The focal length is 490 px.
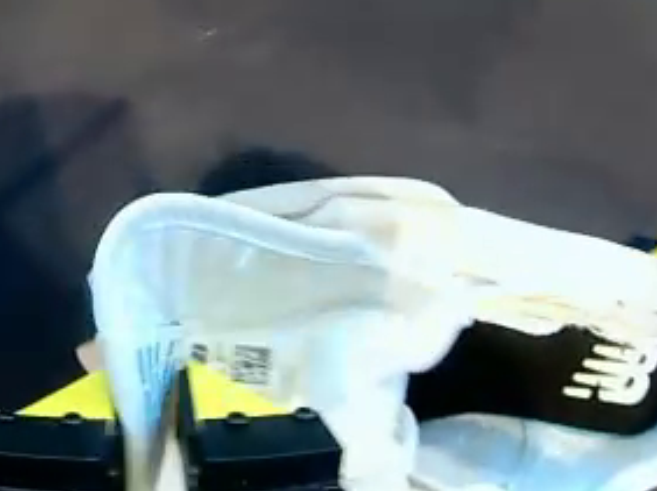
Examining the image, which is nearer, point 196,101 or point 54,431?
point 54,431

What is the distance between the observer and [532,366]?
0.702ft

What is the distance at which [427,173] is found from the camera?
8.28 inches

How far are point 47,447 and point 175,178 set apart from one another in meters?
0.134

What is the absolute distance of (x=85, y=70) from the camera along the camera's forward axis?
0.177 meters

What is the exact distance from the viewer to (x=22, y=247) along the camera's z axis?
0.576ft

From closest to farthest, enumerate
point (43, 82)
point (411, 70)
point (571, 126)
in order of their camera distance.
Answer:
1. point (43, 82)
2. point (411, 70)
3. point (571, 126)

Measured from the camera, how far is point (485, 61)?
0.216 metres

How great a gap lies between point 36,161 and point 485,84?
205 mm

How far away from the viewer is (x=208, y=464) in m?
0.078

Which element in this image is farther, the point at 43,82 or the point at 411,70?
the point at 411,70

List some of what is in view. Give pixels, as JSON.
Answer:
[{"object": "white tongue", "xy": [166, 308]}]

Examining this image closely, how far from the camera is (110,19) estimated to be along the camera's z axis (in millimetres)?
178

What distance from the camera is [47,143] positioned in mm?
175

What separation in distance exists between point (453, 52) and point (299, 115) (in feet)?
0.266

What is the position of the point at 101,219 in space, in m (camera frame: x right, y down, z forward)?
(-0.090, -0.009, 0.182)

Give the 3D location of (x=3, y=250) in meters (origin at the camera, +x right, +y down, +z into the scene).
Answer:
(-0.134, 0.005, 0.174)

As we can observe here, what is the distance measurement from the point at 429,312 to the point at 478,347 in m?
0.062
